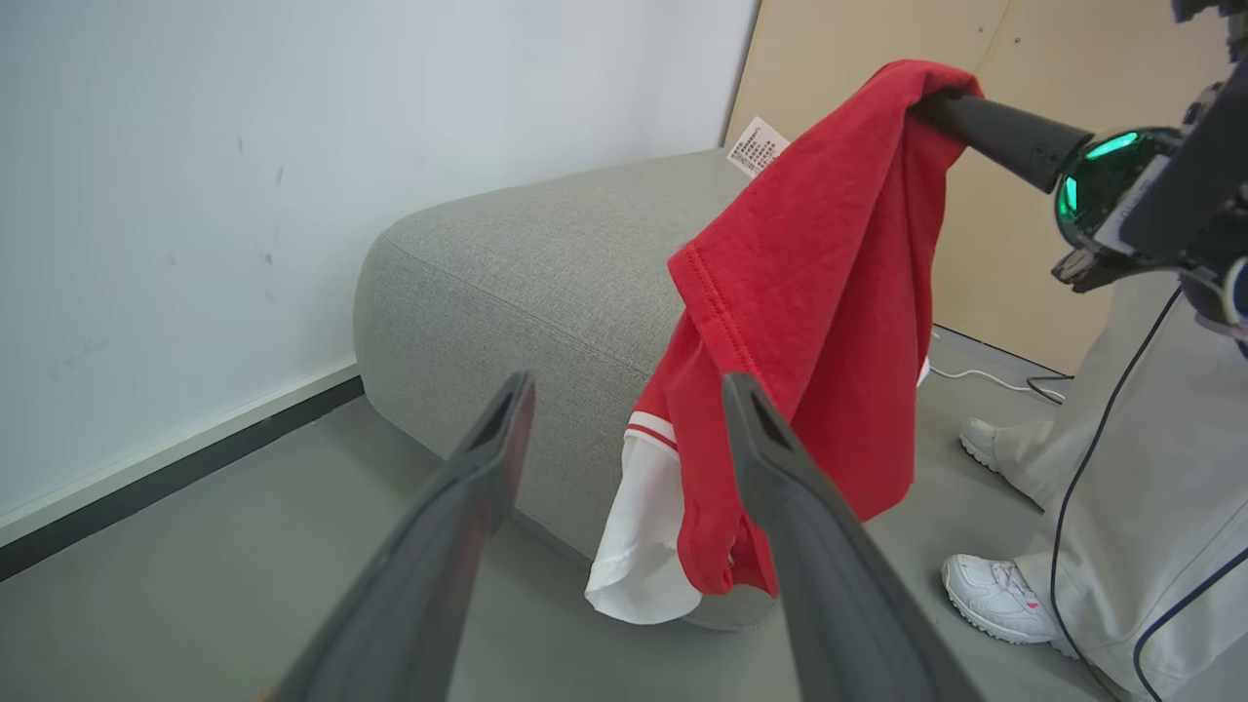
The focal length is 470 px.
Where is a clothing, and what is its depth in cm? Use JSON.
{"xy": [803, 271], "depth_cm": 22.4}
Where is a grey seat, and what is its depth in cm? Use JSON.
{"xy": [513, 279], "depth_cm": 45.1}
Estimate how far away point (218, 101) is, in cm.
43.1
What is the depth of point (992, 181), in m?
1.22
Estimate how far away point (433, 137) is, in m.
0.65
